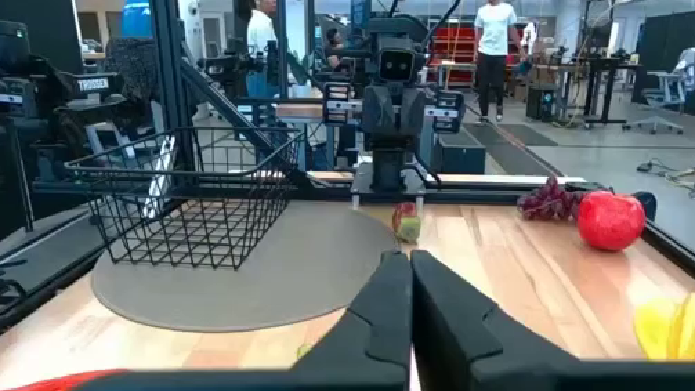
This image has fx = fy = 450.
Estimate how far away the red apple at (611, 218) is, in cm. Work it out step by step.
Physical size ≈ 7.2 cm
Endpoints: (606, 249), (615, 195)
Size in pixels = √((615 - 606)² + (249 - 195)²) = 55 px
Distance = focal length · physical size / size in pixels = 450 · 7.2 / 55 = 58.9 cm
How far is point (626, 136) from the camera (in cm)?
548.4
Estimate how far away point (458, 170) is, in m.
2.665
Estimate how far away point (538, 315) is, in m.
0.443
